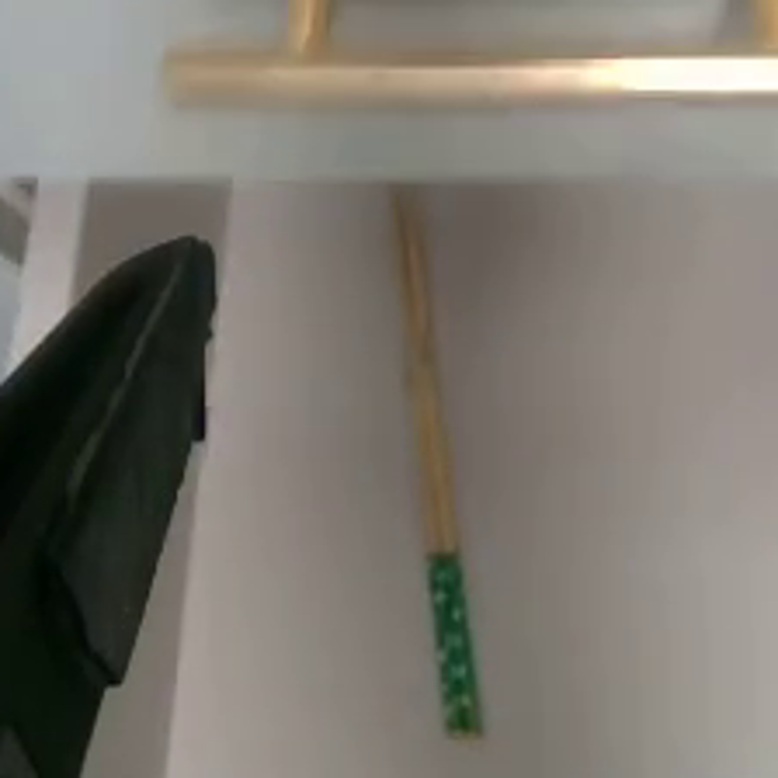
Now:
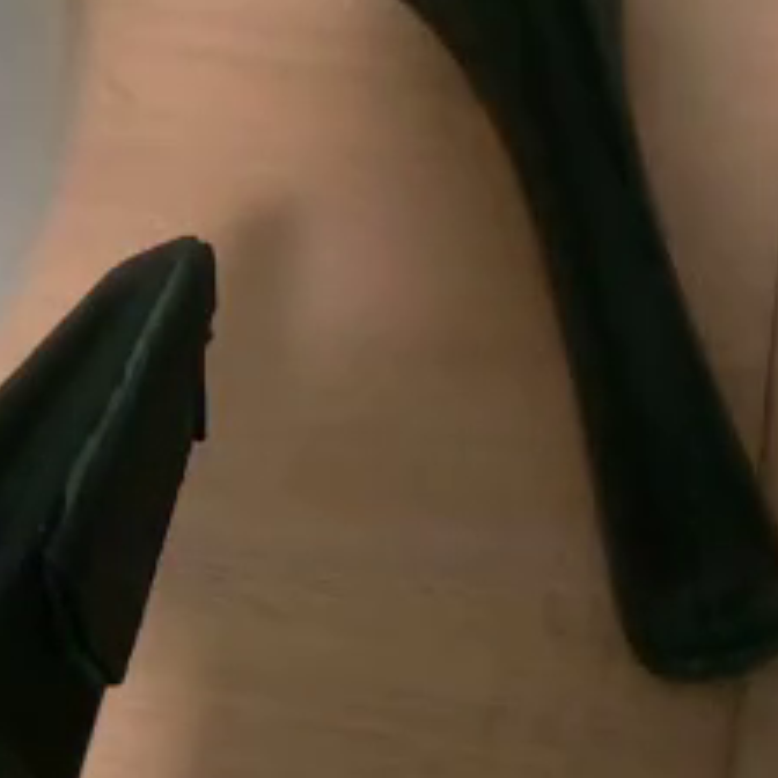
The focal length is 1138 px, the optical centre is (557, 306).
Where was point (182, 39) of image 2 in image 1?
out of view
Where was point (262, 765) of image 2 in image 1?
out of view
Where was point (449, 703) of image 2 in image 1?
out of view
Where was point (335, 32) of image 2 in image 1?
out of view
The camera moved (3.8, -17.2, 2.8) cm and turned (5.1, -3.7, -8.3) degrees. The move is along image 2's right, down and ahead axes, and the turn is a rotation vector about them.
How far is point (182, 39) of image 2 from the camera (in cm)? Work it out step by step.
In image 1: out of view, so can't triangulate
Depth ≈ 18.5 cm
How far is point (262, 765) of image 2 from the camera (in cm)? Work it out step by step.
In image 1: out of view, so can't triangulate
Depth ≈ 14.3 cm
